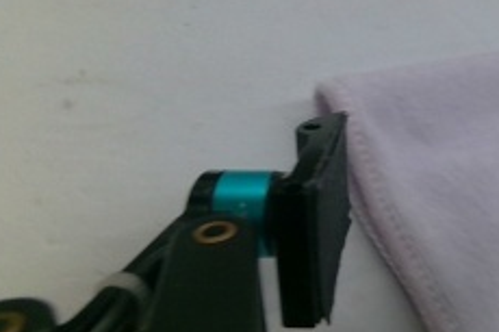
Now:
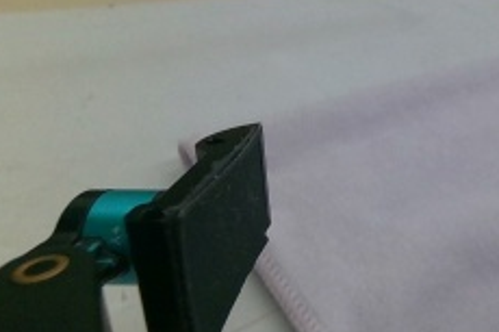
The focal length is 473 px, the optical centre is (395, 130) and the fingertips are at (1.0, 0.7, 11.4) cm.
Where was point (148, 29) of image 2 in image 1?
out of view
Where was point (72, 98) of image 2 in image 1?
out of view
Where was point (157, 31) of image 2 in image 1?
out of view
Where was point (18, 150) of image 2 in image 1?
[113, 57]
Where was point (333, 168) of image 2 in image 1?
out of view
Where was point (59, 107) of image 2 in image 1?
[164, 4]
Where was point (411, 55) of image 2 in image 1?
out of view
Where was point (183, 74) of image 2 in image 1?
out of view
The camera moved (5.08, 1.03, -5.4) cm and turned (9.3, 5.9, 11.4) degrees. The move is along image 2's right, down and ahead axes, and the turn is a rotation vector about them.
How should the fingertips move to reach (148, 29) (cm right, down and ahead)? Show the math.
Match in image 1: out of view, so can't triangulate
Depth ≈ 27.7 cm
Right of the camera ≈ -14.6 cm
Down from the camera ≈ -6.0 cm
Offset = (right, down, depth) − fingertips = (-14.6, -6.0, 27.7) − (1.0, 0.7, 11.4) = (-15.6, -6.7, 16.3) cm
Is that point where the fingertips would close? no
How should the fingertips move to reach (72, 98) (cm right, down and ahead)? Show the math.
Match in image 1: out of view, so can't triangulate
Depth ≈ 21.6 cm
Right of the camera ≈ -14.9 cm
Down from the camera ≈ -1.4 cm
Offset = (right, down, depth) − fingertips = (-14.9, -1.4, 21.6) − (1.0, 0.7, 11.4) = (-15.9, -2.1, 10.2) cm
Is that point where the fingertips would close? no
